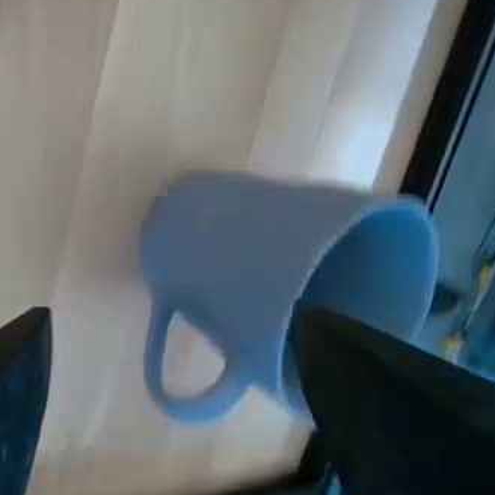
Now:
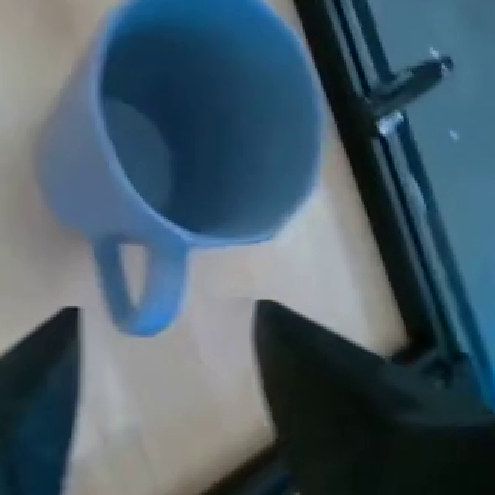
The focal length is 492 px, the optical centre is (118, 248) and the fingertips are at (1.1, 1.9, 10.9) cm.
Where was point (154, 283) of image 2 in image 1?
[213, 391]
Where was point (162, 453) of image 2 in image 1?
[102, 475]
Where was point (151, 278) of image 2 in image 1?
[214, 387]
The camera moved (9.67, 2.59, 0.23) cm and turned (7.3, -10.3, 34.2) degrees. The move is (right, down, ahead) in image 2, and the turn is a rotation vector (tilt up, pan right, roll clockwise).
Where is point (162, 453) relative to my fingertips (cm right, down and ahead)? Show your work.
Same point in image 1: (102, 475)
Lens distortion: small
Corrected for the turn = (102, 475) rotated by (-7.3, 10.3, -34.2) degrees = (353, 501)
Parallax in x = 353 − 162 = 191 px
Pixels from centre = 353 − 118 = 235 px
Depth = (focal length × move right − pixels from centre × move ahead) / parallax = (492 × 9.67 − 235 × 0.23) / 191 = (4757.64 − 54.05) / 191 = 4703.59 / 191 = 24.6 cm
Right of the camera = (x − centre x) × depth / focal length = (162 − 118) × 24.6 / 492 = 2.2 cm
Down from the camera = (y − centre y) × depth / focal length = (453 − 248) × 24.6 / 492 = 10.2 cm
Offset = (right, down, depth) − fingertips = (2.2, 10.2, 24.6) − (1.1, 1.9, 10.9) = (1.1, 8.3, 13.7) cm
Would the fingertips close on that exact spot? no
